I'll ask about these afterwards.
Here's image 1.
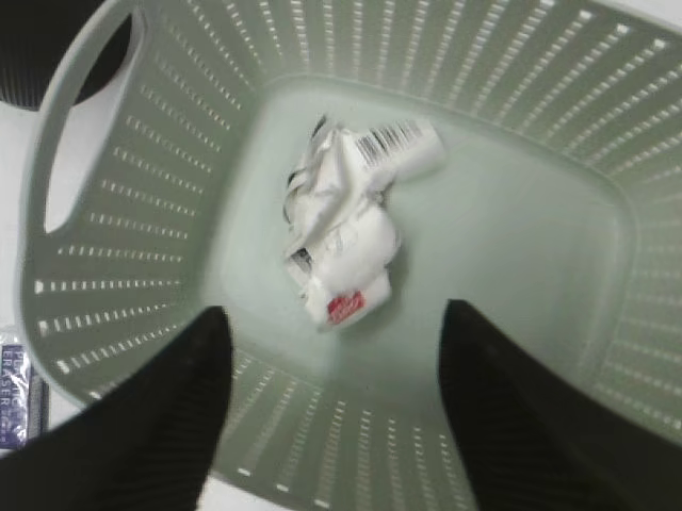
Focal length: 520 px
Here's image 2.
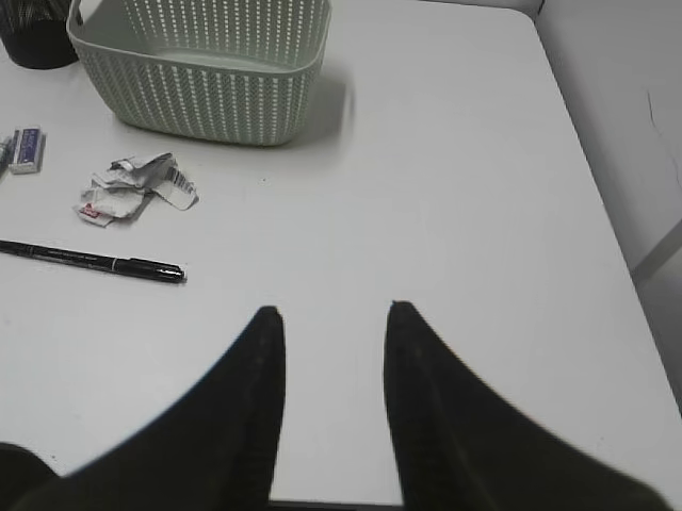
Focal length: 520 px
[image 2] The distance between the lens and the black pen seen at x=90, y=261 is thirty-seven centimetres.
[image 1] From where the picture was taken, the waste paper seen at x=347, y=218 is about twenty-one centimetres away.
